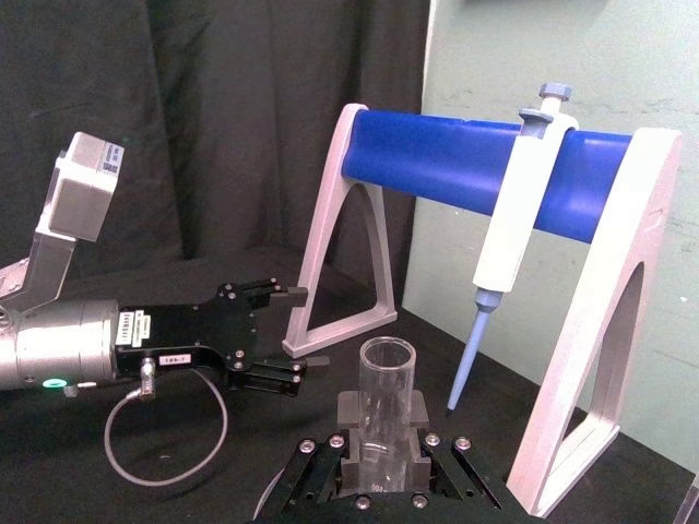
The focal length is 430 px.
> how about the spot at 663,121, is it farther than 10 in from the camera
yes
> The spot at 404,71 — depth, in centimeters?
83 cm
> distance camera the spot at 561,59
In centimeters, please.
66 cm
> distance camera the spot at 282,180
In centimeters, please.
82 cm
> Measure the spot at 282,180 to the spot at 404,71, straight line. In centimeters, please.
32 cm
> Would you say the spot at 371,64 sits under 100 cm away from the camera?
yes
